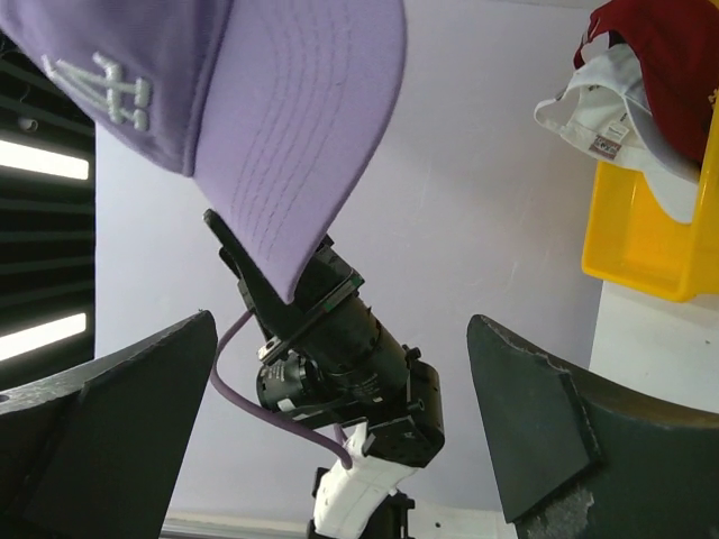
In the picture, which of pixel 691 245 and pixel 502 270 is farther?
pixel 502 270

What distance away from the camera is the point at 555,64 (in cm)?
77.5

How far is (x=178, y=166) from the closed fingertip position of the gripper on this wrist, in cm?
10.8

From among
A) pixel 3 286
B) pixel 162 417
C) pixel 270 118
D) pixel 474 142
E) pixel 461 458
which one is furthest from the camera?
pixel 3 286

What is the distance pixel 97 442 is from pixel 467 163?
0.797 metres

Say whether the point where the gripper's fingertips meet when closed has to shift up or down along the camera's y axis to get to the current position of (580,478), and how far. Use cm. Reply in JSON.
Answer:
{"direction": "down", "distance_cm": 1.9}

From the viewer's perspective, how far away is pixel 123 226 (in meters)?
0.855

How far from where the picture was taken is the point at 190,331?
0.423ft

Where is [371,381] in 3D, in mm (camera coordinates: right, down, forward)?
(8, 78, 329)

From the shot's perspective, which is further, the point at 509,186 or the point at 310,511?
the point at 310,511

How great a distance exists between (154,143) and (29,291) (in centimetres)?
290.7

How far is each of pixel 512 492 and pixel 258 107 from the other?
0.136 m

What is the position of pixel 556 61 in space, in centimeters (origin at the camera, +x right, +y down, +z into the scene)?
(35.0, -38.3, 77.4)

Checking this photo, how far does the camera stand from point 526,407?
10.0 centimetres

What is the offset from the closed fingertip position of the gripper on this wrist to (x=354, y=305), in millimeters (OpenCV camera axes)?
(3, 3, 146)

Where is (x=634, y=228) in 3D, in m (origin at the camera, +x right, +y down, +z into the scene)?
(0.434, -0.076, 0.689)

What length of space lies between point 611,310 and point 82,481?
0.816m

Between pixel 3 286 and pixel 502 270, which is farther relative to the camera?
pixel 3 286

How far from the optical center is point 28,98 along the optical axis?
91.41 inches

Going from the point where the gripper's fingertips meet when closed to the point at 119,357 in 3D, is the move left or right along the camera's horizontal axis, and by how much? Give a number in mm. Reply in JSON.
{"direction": "left", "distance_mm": 50}

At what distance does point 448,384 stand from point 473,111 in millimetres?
514

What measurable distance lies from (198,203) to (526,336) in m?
0.679

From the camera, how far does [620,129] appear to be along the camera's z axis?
26.10 inches

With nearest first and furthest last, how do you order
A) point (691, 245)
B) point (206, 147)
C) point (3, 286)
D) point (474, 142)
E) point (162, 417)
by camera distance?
point (162, 417), point (206, 147), point (691, 245), point (474, 142), point (3, 286)

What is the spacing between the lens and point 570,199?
0.806m

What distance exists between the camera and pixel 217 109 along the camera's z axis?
0.157 m

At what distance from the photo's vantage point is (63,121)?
98.45 inches
